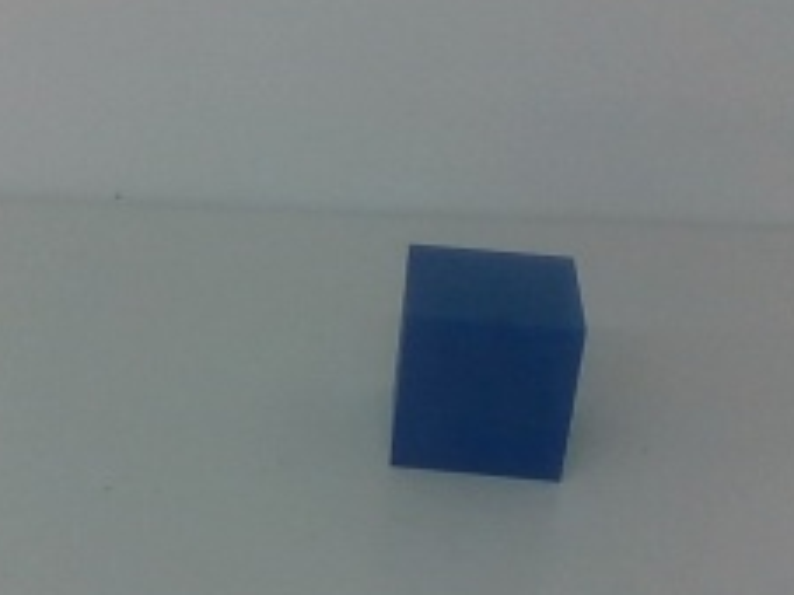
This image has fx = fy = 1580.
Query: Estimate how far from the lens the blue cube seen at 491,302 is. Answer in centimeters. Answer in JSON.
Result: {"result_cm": 44.8}
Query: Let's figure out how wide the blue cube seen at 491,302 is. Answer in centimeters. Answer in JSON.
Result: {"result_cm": 5.0}
